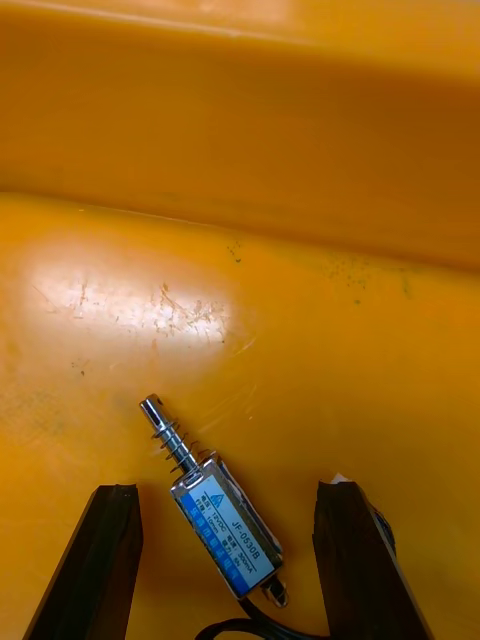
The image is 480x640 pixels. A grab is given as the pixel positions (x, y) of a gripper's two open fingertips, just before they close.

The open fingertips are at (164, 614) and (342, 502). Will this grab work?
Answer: Yes

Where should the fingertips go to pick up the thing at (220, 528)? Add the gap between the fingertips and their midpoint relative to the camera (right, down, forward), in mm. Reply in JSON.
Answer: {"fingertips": [[146, 522], [255, 436]], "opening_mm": 37, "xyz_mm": [-8, 46, 107]}

